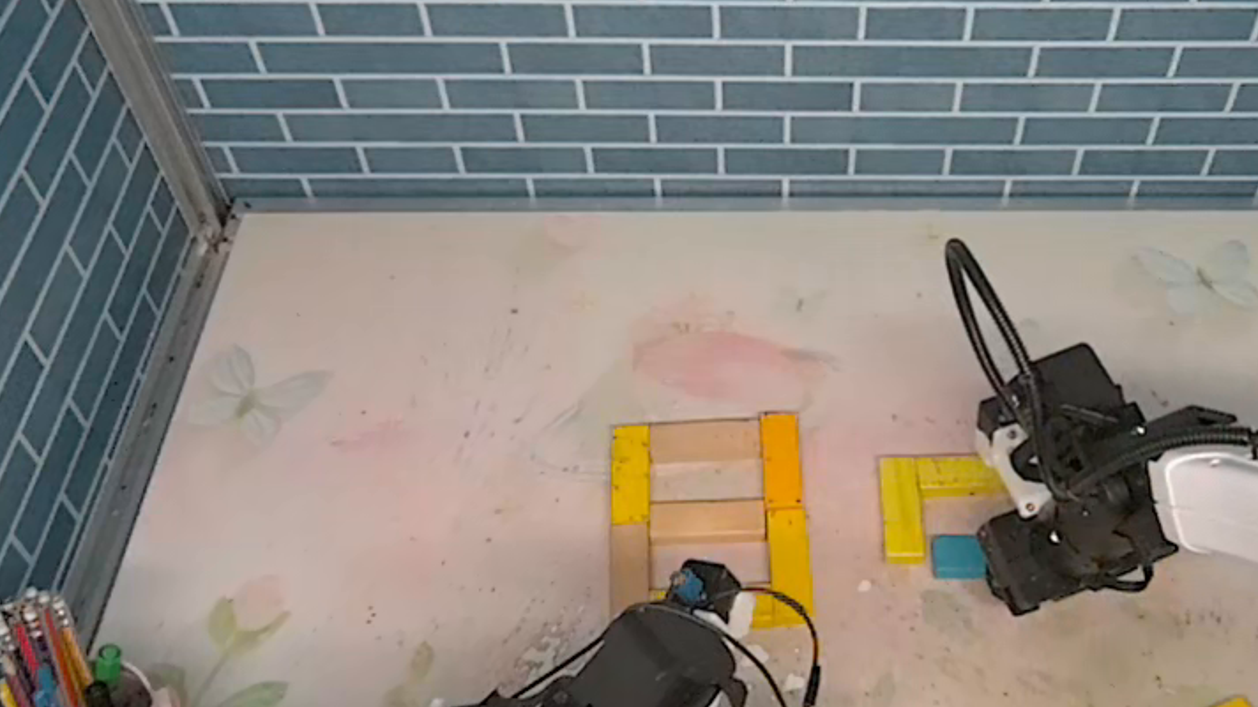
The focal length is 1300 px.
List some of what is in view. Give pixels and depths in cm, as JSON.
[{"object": "tan wooden block", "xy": [633, 554], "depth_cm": 98.9}, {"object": "tan wooden block", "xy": [674, 442], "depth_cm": 105.6}, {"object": "yellow block", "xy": [790, 545], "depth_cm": 99.4}, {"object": "yellow block", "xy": [631, 448], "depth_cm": 104.4}, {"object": "tan wooden block diagonal", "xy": [668, 516], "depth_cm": 101.1}]
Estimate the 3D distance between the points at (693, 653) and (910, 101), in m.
0.67
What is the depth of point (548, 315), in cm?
115.8
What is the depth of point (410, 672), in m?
0.94
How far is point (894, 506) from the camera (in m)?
1.02
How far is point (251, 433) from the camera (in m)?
1.08
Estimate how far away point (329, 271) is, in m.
1.19
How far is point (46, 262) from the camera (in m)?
1.01
